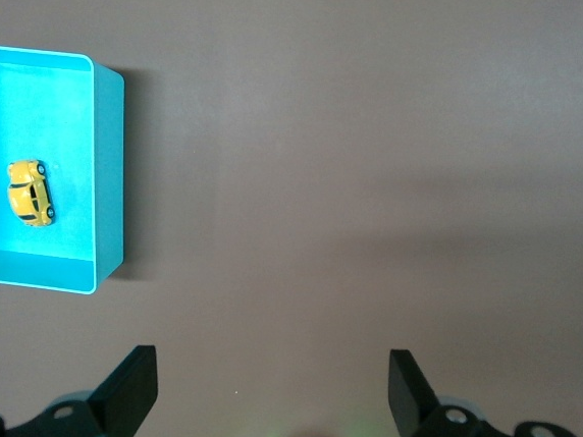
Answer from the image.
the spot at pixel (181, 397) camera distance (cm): 70
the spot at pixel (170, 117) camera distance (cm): 60
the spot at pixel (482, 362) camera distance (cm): 65
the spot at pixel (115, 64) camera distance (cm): 59
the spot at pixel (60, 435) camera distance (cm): 10
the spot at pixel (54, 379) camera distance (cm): 71
